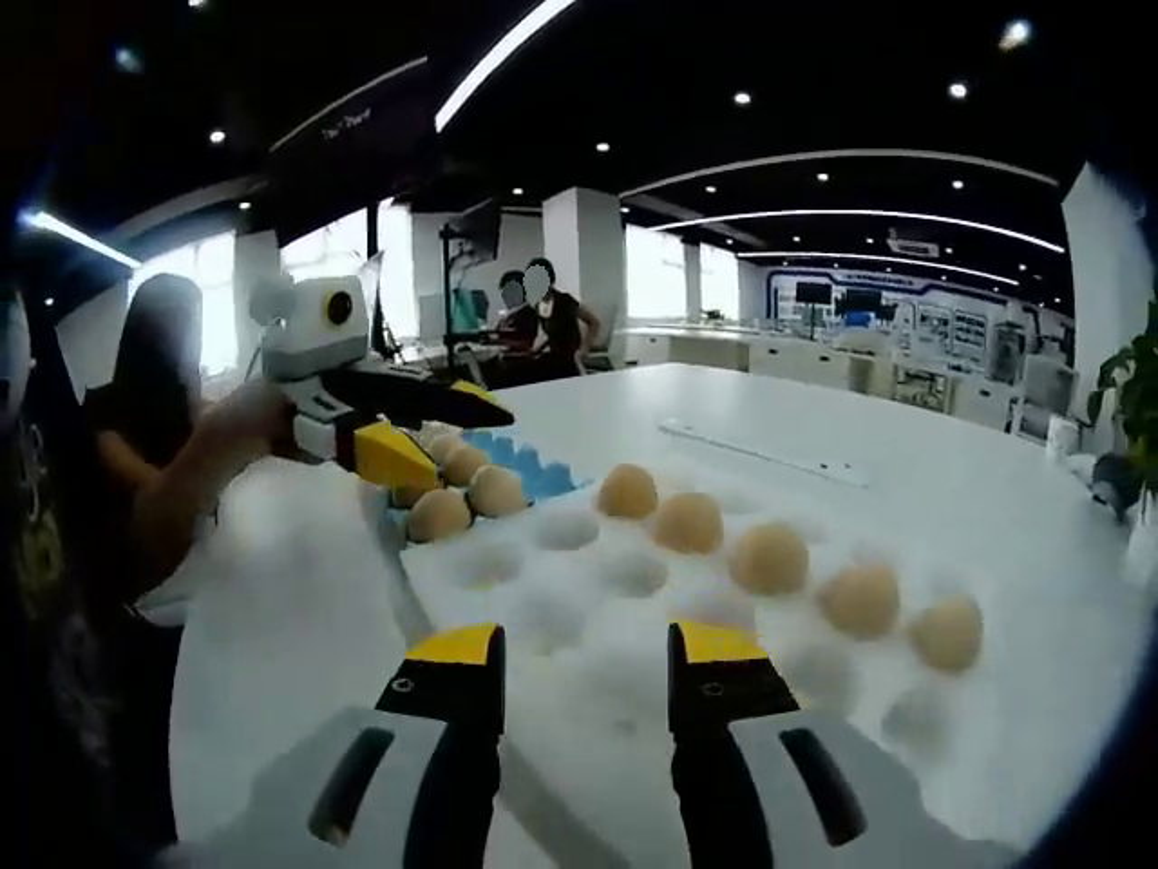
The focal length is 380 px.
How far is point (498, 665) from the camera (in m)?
0.081
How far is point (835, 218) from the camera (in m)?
4.078
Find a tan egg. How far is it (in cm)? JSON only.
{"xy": [690, 524], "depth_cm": 20.1}
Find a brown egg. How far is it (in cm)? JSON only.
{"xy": [628, 496], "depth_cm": 23.7}
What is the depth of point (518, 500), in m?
0.254
